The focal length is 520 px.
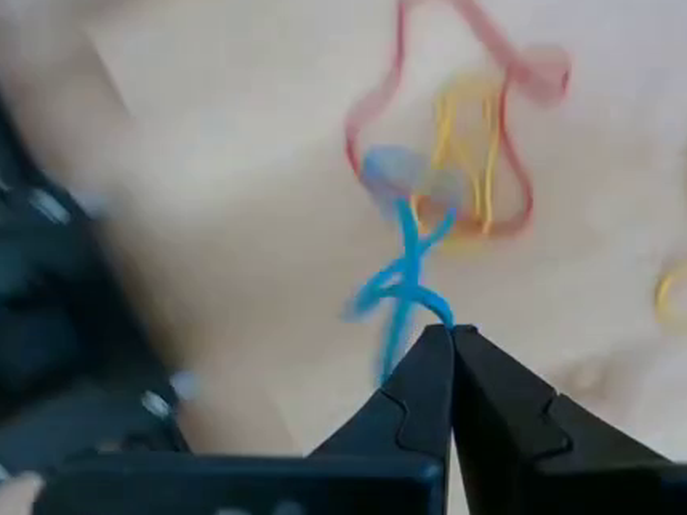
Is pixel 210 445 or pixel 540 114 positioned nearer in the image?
pixel 540 114

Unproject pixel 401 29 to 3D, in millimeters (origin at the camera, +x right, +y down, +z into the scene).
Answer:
(25, -100, 224)

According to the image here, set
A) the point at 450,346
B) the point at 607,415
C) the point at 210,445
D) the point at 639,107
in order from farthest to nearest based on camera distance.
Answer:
the point at 210,445 → the point at 607,415 → the point at 639,107 → the point at 450,346

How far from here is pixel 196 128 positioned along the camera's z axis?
0.252m

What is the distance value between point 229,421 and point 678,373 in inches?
8.74

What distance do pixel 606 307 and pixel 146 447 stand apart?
0.233m

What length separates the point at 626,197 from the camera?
8.53 inches

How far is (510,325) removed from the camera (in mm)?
238

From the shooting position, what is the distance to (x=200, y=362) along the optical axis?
0.902 ft

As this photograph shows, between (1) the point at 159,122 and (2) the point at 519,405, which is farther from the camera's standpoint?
(1) the point at 159,122

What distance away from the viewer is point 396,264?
0.799 feet

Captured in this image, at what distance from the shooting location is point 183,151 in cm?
25.6

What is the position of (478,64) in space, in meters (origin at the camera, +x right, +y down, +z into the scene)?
(0.058, -0.084, 0.220)

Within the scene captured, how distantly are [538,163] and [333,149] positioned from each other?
9.2 cm

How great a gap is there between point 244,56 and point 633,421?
249 millimetres

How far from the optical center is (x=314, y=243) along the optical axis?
0.250m

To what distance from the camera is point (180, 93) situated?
9.88 inches

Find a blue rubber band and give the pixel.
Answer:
(404, 269)
